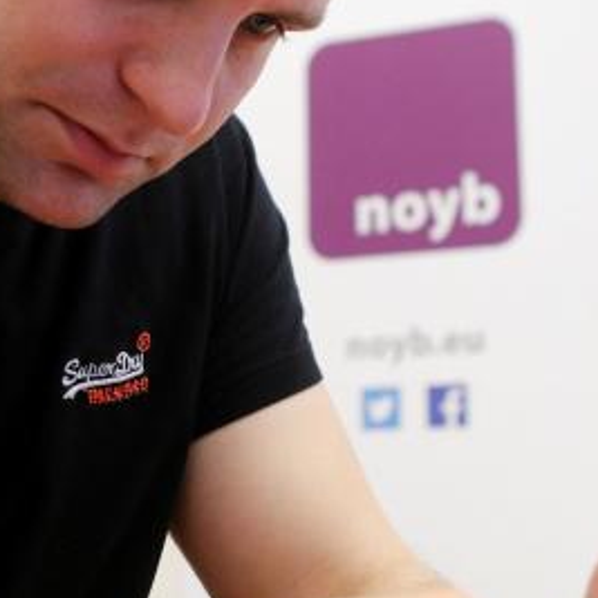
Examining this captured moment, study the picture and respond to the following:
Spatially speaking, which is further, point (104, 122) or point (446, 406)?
point (446, 406)

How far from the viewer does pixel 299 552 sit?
112 cm

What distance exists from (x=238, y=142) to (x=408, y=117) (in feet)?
3.46

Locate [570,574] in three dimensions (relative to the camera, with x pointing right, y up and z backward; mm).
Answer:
(335, -340, -2101)

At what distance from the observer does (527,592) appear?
2130 millimetres

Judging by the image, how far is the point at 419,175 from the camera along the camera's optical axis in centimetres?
227

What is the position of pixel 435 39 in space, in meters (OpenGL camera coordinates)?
(0.19, 0.36, -2.28)

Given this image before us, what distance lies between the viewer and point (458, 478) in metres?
2.19

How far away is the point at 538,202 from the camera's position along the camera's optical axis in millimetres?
2169

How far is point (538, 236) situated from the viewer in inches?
85.3

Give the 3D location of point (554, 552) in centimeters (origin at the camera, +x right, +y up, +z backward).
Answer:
(32, -31, -211)

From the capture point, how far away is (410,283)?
7.40 ft

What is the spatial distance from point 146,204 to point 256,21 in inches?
9.5

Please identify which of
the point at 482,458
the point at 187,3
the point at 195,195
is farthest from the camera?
the point at 482,458

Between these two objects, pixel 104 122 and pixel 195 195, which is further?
pixel 195 195

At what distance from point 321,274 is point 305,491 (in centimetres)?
120

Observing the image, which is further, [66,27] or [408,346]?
[408,346]

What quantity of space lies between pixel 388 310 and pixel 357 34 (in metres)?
0.41

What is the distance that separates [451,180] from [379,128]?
14 centimetres

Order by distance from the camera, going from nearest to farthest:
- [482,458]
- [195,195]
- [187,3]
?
[187,3] < [195,195] < [482,458]

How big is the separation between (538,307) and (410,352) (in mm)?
192

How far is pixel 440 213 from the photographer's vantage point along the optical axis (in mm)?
2249

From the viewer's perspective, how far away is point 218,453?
1.17 meters
